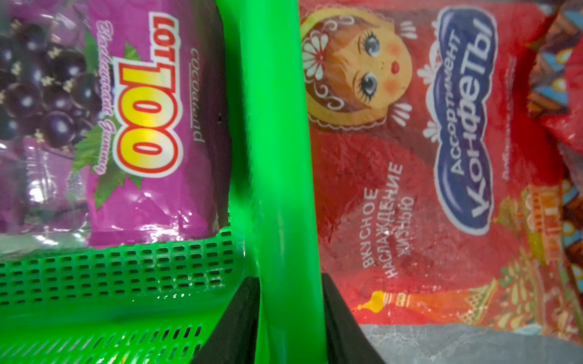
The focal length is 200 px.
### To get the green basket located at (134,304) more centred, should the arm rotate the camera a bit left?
Yes

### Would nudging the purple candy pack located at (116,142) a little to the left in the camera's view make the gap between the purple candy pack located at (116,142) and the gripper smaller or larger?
Larger

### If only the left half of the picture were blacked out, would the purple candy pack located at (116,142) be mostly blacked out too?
Yes

